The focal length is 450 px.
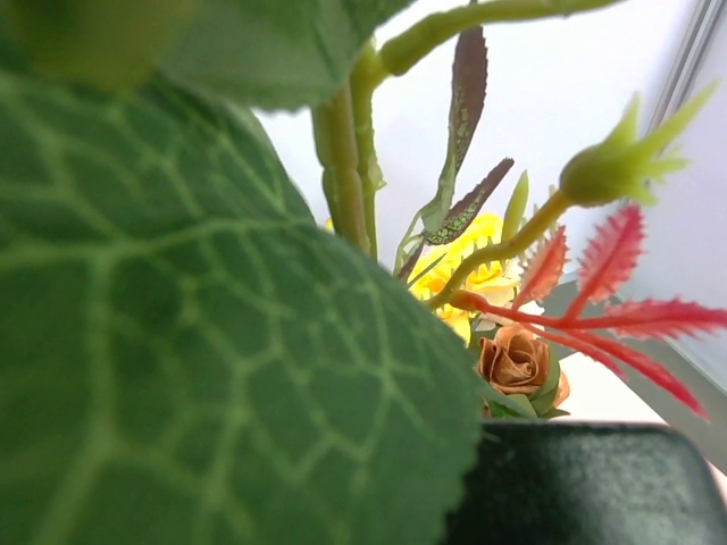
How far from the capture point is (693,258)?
81.7cm

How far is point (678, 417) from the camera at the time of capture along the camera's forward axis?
0.732 metres

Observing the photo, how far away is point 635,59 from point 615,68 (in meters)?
0.039

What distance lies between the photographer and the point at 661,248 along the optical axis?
0.875 meters

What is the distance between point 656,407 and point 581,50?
1.954ft

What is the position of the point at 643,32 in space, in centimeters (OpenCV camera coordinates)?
(42.7, -37.6, 68.4)

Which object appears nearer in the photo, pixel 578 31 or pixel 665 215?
pixel 578 31

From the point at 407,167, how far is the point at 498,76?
0.184 metres

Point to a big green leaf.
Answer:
[193, 341]

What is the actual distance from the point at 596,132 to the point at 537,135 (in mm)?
129

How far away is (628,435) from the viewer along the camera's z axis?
0.107 ft

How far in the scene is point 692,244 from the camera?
811mm

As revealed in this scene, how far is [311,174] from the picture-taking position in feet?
2.091

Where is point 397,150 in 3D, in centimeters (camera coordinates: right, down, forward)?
(4.1, -18.3, 66.1)

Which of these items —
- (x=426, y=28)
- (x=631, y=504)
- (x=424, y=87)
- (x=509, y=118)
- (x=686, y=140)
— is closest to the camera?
(x=631, y=504)

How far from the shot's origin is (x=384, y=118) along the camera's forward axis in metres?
0.624

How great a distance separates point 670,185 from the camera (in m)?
0.823

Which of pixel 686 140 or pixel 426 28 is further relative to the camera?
pixel 686 140
